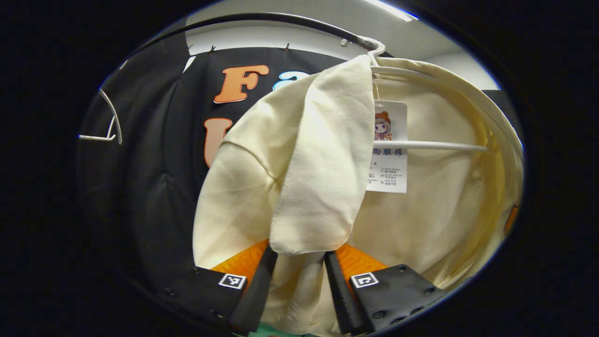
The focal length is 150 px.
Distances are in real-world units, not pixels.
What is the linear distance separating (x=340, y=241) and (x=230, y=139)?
0.461 ft

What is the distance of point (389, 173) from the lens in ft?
0.380

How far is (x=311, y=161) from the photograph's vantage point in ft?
0.276

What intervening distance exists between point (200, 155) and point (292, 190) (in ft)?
2.460

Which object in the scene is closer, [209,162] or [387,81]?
[387,81]

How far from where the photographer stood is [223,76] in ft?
2.025

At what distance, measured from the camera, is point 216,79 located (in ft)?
1.990

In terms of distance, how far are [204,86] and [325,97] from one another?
896mm

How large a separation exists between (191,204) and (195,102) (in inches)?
25.60

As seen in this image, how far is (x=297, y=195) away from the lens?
0.271ft

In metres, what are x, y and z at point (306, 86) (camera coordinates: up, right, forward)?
(0.099, 0.008, 0.133)

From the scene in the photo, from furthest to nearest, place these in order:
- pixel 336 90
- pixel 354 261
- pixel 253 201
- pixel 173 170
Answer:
pixel 173 170 > pixel 253 201 > pixel 336 90 > pixel 354 261

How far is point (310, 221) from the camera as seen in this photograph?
0.274 ft

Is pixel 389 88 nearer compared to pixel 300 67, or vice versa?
pixel 389 88

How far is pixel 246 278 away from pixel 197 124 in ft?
2.716

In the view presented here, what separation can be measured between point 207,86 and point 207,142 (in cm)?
38.5

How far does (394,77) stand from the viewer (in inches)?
4.11

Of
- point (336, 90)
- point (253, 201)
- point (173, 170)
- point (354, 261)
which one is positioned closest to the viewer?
point (354, 261)

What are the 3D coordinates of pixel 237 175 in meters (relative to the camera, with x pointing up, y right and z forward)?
(-0.006, -0.055, 0.125)

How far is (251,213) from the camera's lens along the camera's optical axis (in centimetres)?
12.7

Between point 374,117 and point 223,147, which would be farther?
point 223,147

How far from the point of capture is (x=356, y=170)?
8.9cm

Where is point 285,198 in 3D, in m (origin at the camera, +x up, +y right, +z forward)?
(-0.018, -0.008, 0.083)
